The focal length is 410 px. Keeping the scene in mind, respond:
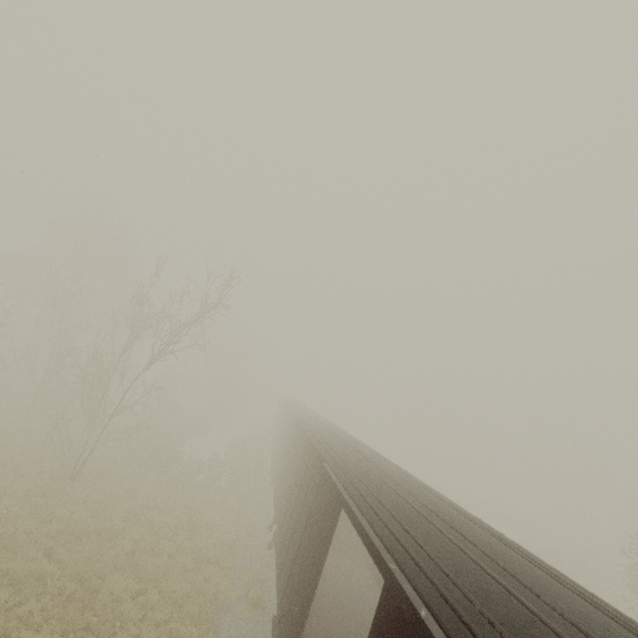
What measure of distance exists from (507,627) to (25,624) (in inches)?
395

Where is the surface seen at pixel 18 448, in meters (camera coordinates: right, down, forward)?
(-13.25, 5.75, 16.84)

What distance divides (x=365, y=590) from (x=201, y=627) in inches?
189

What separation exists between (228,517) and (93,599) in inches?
361

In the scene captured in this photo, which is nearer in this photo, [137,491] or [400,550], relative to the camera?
[400,550]

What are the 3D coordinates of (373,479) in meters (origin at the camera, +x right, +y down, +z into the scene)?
(1.08, 3.33, 8.50)

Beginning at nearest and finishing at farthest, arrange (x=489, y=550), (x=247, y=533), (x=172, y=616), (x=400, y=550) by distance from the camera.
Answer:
(x=400, y=550), (x=489, y=550), (x=172, y=616), (x=247, y=533)

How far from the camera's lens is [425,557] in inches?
182

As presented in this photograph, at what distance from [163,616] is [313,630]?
4.03m

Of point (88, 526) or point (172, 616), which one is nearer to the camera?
point (172, 616)

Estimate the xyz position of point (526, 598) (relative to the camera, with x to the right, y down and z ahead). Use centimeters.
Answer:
(196, 270, 405)

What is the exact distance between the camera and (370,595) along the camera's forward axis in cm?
1185

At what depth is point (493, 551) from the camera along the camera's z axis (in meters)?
5.39

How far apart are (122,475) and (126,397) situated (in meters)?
21.1

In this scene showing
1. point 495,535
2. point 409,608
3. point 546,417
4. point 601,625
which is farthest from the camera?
point 546,417

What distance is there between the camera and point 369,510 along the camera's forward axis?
20.2ft

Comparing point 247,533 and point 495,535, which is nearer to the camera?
point 495,535
